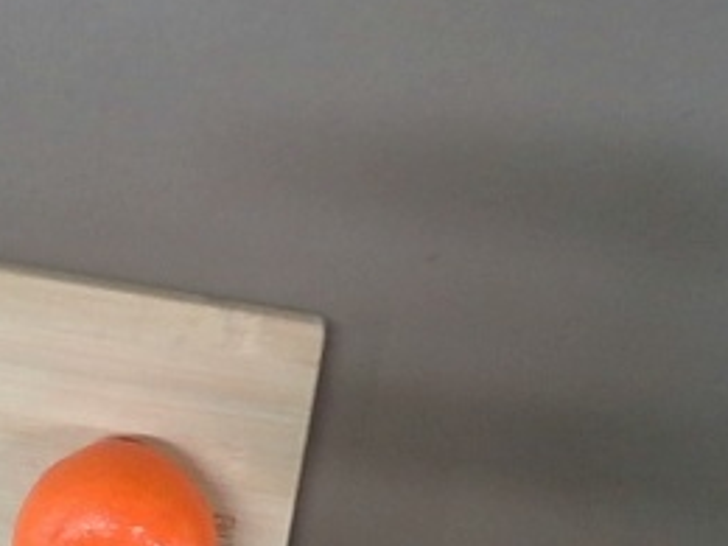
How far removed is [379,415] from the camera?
436 millimetres

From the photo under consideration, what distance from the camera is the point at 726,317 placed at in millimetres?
434

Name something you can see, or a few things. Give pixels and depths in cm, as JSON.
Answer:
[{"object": "orange", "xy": [113, 541], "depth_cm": 37.2}]

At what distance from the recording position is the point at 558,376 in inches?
17.15

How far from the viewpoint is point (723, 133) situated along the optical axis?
1.371 ft

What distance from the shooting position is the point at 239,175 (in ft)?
1.351

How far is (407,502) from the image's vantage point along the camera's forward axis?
445mm

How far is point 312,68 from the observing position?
40.5 centimetres

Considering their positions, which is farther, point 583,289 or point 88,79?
point 583,289

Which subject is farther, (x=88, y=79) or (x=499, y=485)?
(x=499, y=485)

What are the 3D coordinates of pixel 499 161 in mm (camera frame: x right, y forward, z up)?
(50, 416, 41)

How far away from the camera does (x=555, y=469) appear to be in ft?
1.457

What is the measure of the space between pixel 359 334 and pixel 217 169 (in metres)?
0.085

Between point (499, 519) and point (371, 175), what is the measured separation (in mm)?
152

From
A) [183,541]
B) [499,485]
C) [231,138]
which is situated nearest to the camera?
[183,541]

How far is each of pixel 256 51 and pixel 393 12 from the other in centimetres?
5.2

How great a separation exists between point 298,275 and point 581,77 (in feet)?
0.418

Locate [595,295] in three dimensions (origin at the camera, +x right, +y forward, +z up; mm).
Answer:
(88, 429, -9)
